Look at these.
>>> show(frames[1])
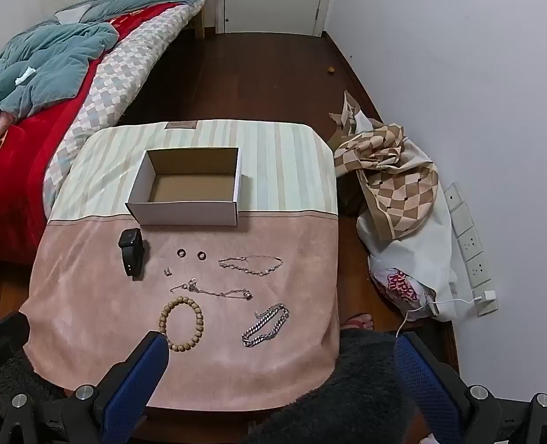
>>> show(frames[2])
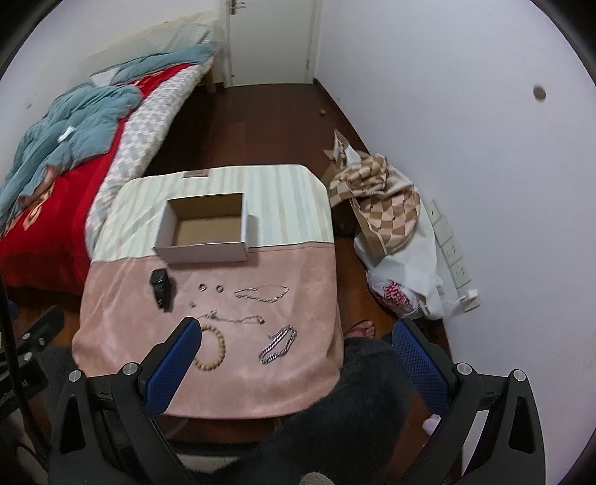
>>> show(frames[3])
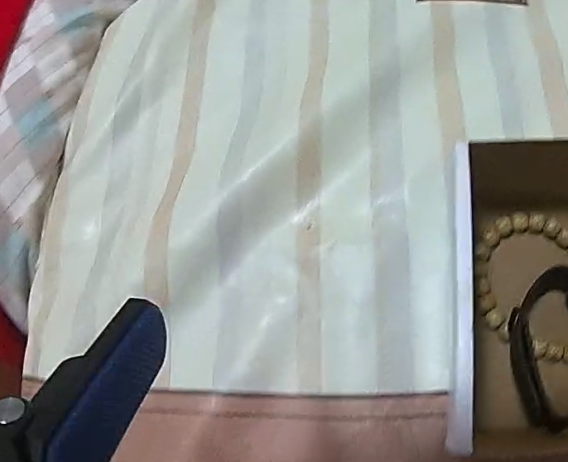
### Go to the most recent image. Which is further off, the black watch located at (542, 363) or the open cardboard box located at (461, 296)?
It would be the black watch.

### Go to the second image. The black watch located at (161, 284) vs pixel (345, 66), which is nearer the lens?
The black watch located at (161, 284), I think.

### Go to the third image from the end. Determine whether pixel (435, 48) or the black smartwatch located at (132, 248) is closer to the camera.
That would be the black smartwatch located at (132, 248).

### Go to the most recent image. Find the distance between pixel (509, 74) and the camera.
10.5 inches.

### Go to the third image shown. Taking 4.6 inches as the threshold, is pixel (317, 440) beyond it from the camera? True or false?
true

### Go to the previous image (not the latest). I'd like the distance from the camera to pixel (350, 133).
I'd estimate 57.7 inches.

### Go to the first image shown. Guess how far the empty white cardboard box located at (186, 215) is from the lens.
Looks like 16.9 inches.

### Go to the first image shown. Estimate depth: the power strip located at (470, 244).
About 27.5 inches.

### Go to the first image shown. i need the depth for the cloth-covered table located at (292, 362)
I'd say 13.7 inches.

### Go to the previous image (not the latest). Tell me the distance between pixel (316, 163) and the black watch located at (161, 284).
Somewhere around 45.7 inches.

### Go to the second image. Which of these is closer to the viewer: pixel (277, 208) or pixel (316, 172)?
The nearer one is pixel (277, 208).

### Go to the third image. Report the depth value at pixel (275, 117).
The depth is 11.4 inches.

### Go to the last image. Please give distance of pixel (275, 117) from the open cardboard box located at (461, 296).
About 6.4 inches, straight-line.

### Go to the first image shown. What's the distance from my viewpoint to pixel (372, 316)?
Roughly 32.9 inches from the viewpoint.

